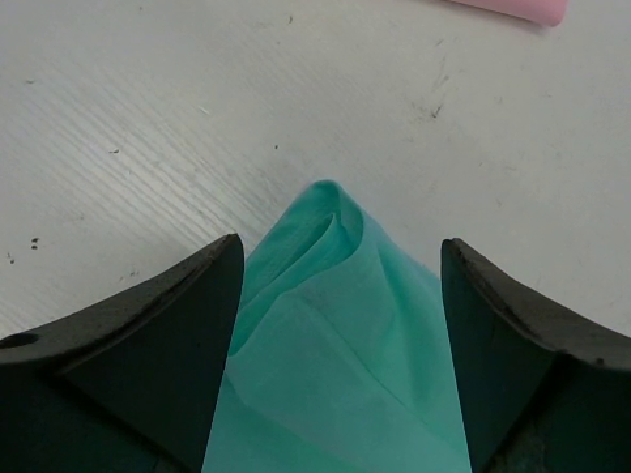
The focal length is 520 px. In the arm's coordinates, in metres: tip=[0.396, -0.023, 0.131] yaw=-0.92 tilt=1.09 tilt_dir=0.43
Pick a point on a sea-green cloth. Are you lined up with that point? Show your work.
Sea-green cloth: at (339, 403)
Where the gripper would land if lowered straight down: (266, 254)
Gap right in the picture ≈ 0.033 m
Gap up in the picture ≈ -0.068 m
Picture right, in the arm's axes = (cos(yaw), sin(yaw)) = (cos(-0.92), sin(-0.92)) = (0.606, -0.796)
Picture up, in the arm's axes = (-sin(yaw), cos(yaw)) = (0.796, 0.606)
Move = gap right × picture right + gap up × picture up = 0.033 × (0.606, -0.796) + (-0.068) × (0.796, 0.606) = (-0.034, -0.067) m
New position = tip + move = (0.396, -0.023) + (-0.034, -0.067) = (0.362, -0.090) m
Length of the move = √((-0.034)² + (-0.067)²) = 0.075 m
Lined up (within 0.02 m)? 0.075 ≥ 0.02, so no
